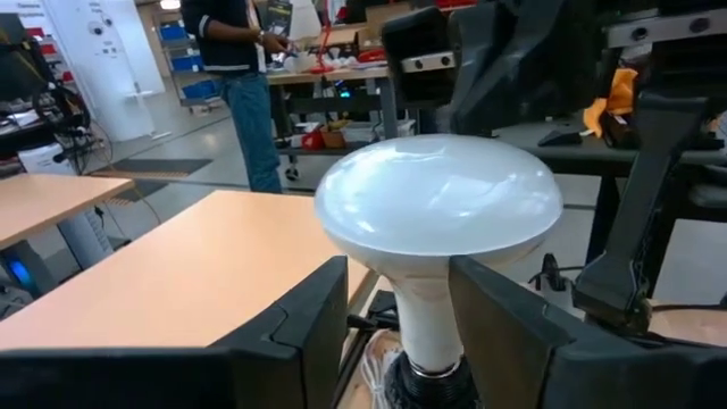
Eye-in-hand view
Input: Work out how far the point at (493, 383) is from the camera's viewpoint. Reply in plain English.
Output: It's about 0.078 meters away.
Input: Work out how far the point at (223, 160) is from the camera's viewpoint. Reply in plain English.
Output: It's about 3.434 meters away.
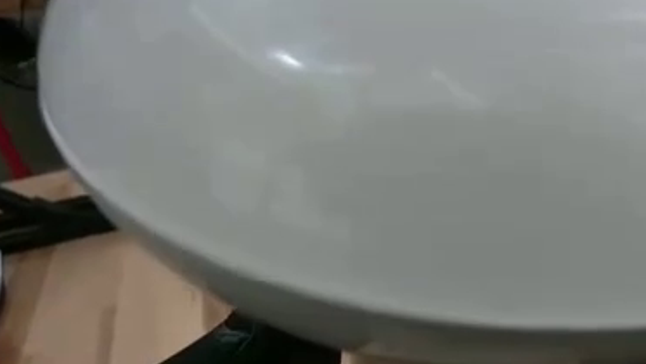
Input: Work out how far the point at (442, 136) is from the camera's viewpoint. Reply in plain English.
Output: It's about 0.055 meters away.
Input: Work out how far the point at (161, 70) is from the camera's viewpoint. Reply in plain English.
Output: It's about 0.066 meters away.
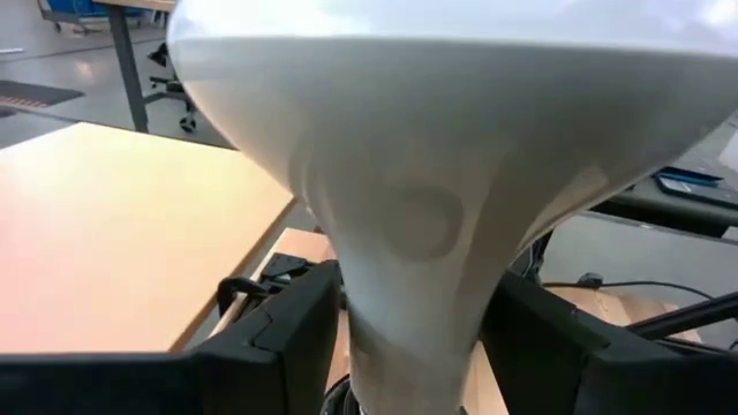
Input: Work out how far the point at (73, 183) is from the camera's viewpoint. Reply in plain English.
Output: It's about 0.741 meters away.
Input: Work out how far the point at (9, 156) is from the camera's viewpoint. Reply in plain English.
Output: It's about 0.803 meters away.
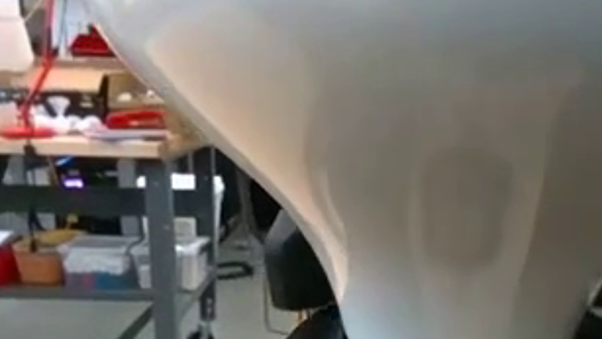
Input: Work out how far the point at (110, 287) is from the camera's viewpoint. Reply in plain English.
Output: It's about 2.137 meters away.
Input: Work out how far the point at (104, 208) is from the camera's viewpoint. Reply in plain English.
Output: It's about 2.279 meters away.
